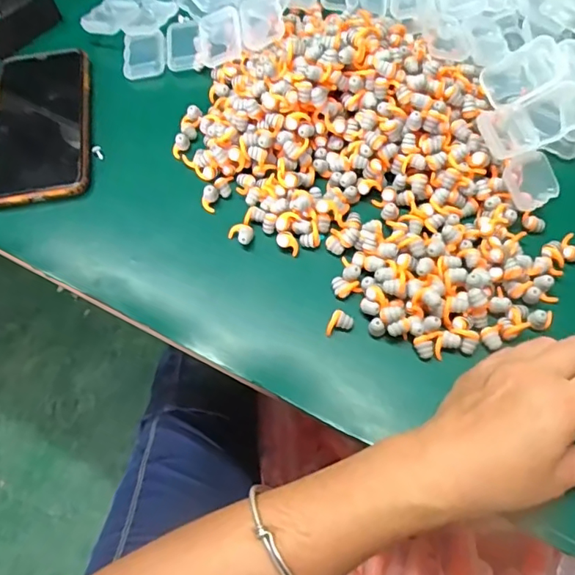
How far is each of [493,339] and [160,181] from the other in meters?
0.268

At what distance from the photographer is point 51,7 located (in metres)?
0.471

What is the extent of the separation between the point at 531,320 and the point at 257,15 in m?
0.336

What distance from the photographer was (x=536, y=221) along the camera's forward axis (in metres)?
0.366

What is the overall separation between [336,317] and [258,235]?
3.48 inches

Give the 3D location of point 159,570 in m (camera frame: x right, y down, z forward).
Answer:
(-0.063, 0.140, 0.253)

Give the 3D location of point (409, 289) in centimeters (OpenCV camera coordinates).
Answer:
(8.0, 0.1, 33.6)

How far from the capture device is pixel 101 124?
16.67 inches

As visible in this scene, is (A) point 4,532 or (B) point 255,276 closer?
(B) point 255,276

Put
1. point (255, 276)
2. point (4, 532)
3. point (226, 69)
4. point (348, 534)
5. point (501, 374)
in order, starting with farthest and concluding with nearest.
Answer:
point (4, 532)
point (226, 69)
point (255, 276)
point (501, 374)
point (348, 534)

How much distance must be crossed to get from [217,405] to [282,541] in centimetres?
25.4

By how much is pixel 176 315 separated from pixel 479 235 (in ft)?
0.709

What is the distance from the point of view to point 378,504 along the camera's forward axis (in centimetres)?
25.5

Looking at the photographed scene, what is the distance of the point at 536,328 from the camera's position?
0.335 m

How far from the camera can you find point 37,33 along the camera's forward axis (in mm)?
470

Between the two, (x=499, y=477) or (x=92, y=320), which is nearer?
(x=499, y=477)

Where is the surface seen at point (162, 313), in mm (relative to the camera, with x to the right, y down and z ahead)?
(-85, 18, 351)

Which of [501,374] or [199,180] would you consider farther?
[199,180]

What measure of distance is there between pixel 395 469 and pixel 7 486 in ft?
3.214

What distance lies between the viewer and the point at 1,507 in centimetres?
97.3

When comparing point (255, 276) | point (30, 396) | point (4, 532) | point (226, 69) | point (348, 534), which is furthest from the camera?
point (30, 396)

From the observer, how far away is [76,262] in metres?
0.374

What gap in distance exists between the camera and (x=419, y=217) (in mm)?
371
